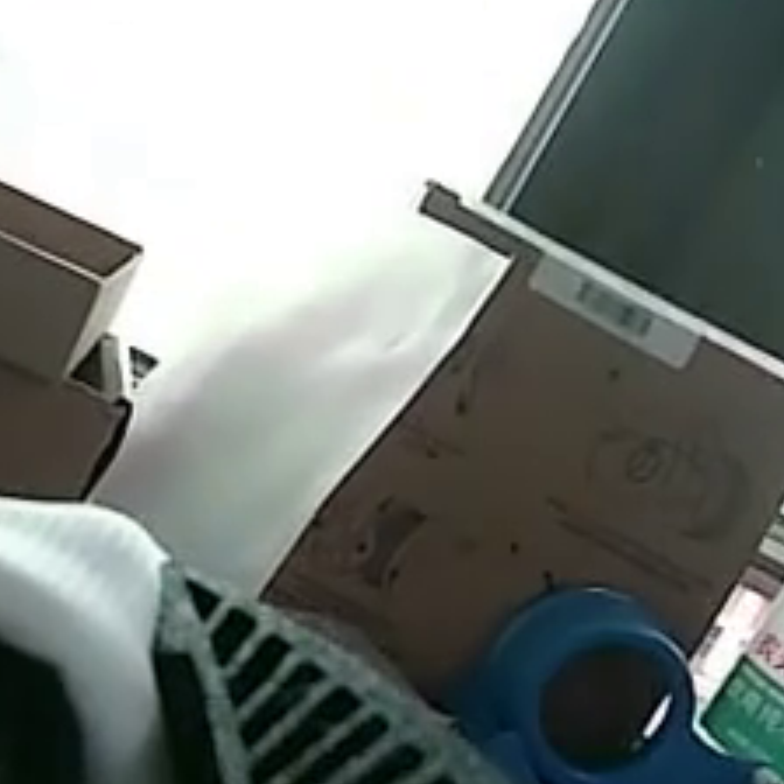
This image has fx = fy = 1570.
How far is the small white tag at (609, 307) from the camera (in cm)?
60.5
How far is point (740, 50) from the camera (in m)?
0.715
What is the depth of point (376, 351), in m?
0.540
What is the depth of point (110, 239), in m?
0.685
